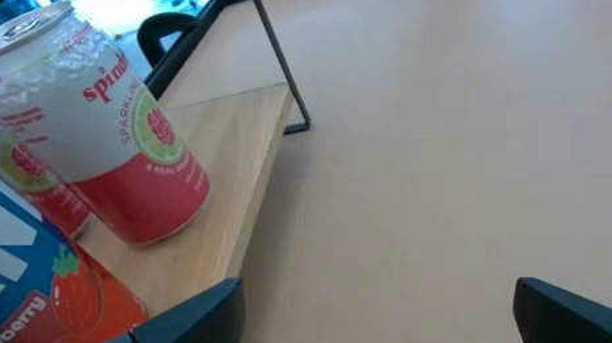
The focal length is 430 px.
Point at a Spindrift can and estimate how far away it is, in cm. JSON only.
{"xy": [56, 81], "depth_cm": 18.5}
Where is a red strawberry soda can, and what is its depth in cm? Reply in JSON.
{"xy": [21, 304], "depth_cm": 14.9}
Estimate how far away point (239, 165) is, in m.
0.298
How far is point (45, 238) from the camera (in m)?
0.159
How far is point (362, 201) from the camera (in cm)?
30.7
